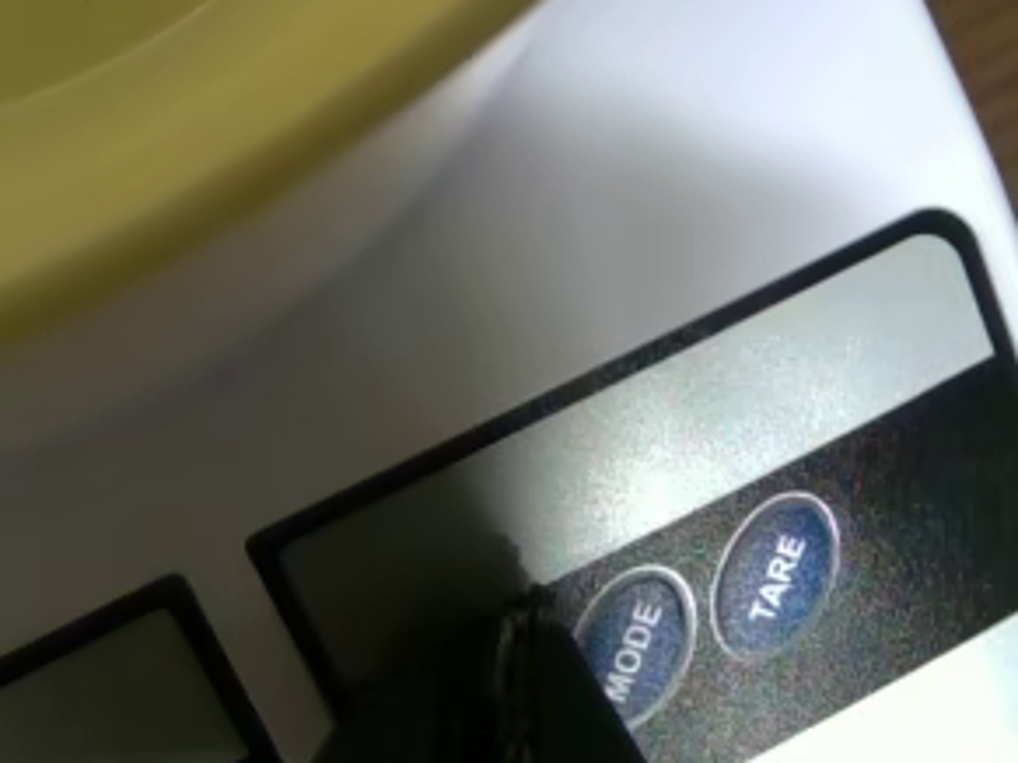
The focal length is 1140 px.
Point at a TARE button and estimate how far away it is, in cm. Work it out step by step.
Location: (778, 582)
Endpoints: (737, 651), (814, 497)
Apparent size = √((814 − 737)² + (651 − 497)²) = 172 px
Actual size ≈ 1.5 cm
Distance from the camera = focal length × actual size ÷ apparent size = 1140 × 1.5 ÷ 172 = 9.9 cm
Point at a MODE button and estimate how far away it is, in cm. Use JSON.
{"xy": [638, 635], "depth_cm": 9.8}
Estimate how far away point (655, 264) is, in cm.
9.6
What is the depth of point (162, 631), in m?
0.090
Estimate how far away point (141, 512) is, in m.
0.089
